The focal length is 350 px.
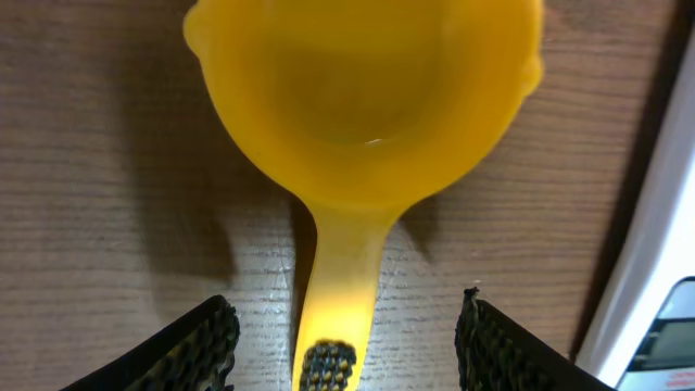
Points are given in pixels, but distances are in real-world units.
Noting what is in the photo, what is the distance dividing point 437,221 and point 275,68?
67 mm

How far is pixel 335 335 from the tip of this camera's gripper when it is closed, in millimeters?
9

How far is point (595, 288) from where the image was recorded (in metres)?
0.135

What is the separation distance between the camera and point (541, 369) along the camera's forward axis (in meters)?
0.061

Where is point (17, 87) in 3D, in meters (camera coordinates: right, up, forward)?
(-0.081, 0.026, 0.085)

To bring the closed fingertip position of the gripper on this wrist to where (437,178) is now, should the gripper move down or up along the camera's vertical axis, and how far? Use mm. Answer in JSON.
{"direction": "up", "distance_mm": 38}

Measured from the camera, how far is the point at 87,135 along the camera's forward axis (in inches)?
3.55

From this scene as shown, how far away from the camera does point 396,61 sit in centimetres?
9.7

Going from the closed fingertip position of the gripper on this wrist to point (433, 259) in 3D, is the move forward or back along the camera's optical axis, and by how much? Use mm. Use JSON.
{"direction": "forward", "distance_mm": 23}

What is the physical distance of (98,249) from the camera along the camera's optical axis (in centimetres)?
9.8

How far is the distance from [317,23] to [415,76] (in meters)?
0.030

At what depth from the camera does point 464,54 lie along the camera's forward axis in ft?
0.294

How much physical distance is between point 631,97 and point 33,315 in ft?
0.643

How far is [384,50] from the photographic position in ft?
0.314

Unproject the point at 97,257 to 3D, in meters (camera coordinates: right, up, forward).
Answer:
(-0.072, -0.018, 0.099)

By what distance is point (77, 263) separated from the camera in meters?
0.099

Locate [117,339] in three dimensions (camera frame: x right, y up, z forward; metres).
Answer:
(-0.071, -0.044, 0.107)

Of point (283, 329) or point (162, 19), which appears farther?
point (283, 329)

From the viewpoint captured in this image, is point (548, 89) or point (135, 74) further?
point (548, 89)

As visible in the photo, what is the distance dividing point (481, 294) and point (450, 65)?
0.080 metres

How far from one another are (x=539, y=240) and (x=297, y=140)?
3.63 inches

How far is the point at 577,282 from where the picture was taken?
0.132m

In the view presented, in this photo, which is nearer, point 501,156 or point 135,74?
point 135,74

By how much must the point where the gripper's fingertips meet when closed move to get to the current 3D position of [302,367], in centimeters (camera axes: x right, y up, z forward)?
(-1.3, -1.8, 0.9)

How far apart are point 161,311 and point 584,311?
15.3 cm
